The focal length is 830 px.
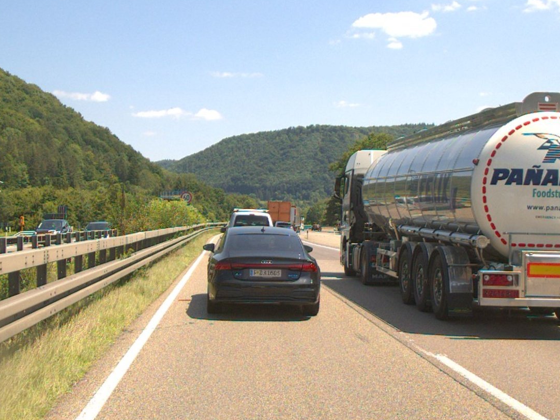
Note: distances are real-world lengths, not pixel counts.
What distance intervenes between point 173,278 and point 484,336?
34.7 ft

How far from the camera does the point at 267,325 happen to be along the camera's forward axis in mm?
12240

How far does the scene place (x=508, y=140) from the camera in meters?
11.9

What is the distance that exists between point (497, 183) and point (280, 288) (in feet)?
11.5

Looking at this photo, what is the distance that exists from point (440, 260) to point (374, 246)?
6.55 meters

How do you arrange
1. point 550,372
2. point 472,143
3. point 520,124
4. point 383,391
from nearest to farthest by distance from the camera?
point 383,391
point 550,372
point 520,124
point 472,143

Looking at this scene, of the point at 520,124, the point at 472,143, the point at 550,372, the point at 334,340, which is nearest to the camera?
the point at 550,372

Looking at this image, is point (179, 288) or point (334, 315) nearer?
point (334, 315)

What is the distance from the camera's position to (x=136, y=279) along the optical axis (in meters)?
17.1

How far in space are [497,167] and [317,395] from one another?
564cm

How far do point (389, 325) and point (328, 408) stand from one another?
18.9ft

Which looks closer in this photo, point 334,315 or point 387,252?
point 334,315

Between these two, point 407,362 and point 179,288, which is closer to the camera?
point 407,362

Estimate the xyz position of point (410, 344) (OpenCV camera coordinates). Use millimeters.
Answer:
(1641, 1615, 10569)

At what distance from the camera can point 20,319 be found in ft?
25.7

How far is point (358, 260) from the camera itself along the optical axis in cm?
2238

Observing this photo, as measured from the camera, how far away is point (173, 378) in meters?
8.02

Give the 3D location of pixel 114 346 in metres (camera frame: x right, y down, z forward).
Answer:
(-1.98, 1.55, 9.92)

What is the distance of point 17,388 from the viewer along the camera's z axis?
6.56 m

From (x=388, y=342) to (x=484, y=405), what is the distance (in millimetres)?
3547

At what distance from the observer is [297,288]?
1276cm

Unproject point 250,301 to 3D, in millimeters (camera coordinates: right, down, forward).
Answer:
(-457, 1353, 12880)

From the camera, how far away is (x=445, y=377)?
829 centimetres
